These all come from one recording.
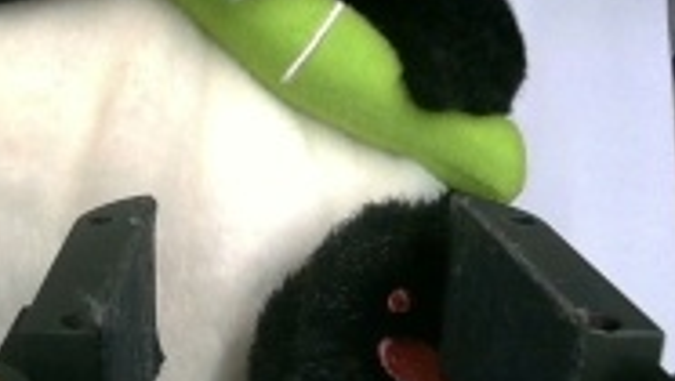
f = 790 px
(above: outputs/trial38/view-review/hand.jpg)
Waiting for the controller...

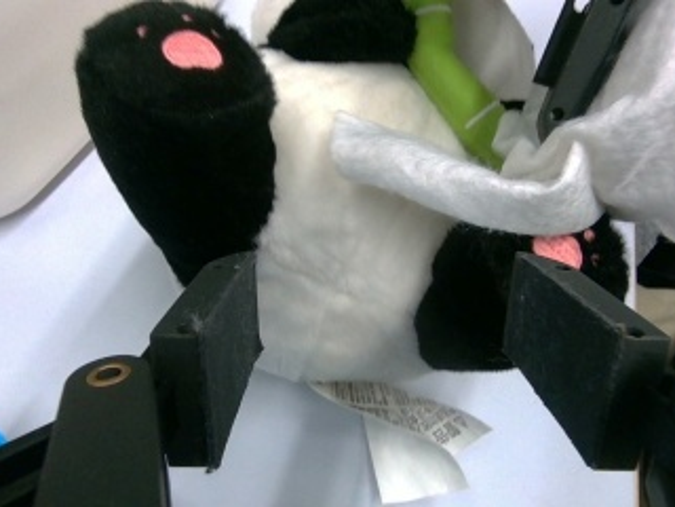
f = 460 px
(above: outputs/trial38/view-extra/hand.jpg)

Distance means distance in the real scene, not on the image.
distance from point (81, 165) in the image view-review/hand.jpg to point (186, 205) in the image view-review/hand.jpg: 1.5 cm
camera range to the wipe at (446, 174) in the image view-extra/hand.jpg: 11.0 cm
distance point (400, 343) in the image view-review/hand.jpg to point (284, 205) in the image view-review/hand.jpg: 2.6 cm
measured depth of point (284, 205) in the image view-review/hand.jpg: 11.2 cm
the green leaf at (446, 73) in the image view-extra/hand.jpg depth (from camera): 14.7 cm
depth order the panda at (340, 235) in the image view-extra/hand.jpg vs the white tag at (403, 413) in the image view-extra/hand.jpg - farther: The white tag
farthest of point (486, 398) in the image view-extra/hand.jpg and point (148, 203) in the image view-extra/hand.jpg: Point (486, 398) in the image view-extra/hand.jpg
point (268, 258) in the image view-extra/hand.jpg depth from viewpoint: 14.2 cm
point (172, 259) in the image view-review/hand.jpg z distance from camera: 10.3 cm
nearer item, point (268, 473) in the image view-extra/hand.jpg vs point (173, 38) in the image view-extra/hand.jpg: Point (173, 38) in the image view-extra/hand.jpg
